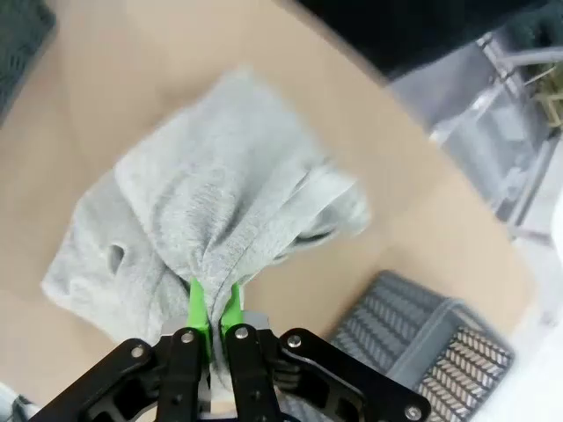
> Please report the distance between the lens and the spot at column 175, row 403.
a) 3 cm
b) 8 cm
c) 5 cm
b) 8 cm
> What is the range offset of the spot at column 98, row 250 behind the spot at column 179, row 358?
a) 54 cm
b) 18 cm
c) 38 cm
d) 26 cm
b) 18 cm
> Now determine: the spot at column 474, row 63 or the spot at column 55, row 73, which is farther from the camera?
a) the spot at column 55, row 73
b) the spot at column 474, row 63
b) the spot at column 474, row 63
